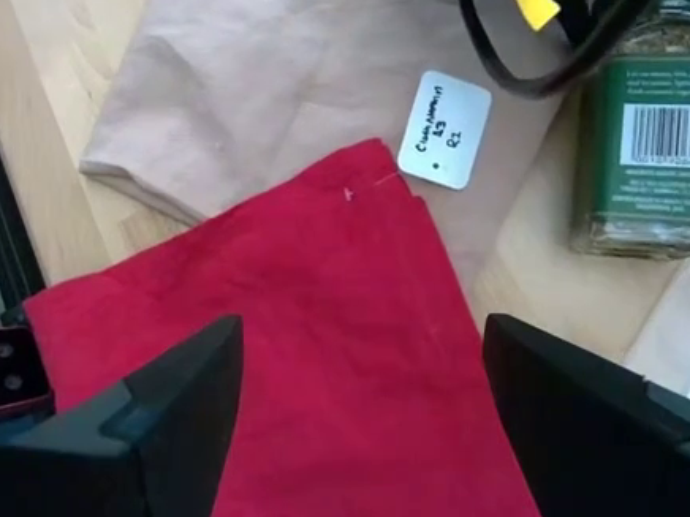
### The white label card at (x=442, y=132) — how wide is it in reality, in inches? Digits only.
1.4

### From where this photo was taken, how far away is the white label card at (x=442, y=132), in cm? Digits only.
24.1

